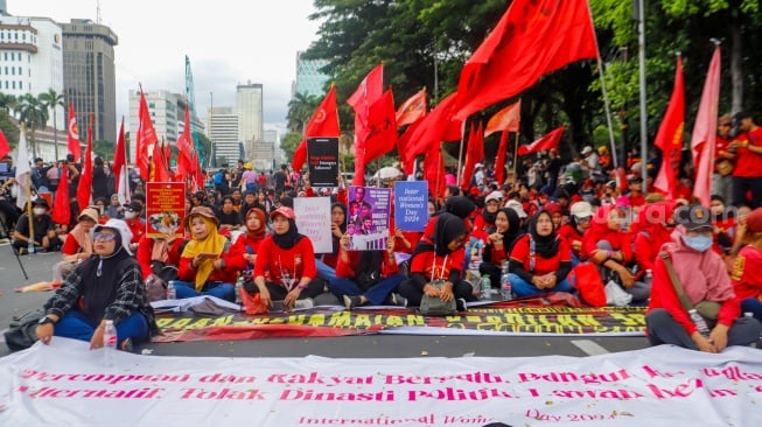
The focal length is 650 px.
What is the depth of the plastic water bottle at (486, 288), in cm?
811.7
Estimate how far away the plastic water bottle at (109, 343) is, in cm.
466.8
